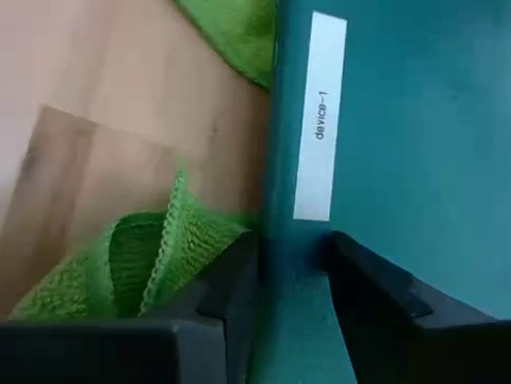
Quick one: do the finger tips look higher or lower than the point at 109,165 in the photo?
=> Lower
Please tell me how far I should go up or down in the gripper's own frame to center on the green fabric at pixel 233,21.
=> Up by 0.068 meters
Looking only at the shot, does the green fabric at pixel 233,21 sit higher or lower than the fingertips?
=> Higher
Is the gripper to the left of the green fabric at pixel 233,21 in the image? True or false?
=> False
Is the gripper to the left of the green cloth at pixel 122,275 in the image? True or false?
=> False
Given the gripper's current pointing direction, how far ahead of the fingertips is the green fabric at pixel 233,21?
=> 0.034 meters
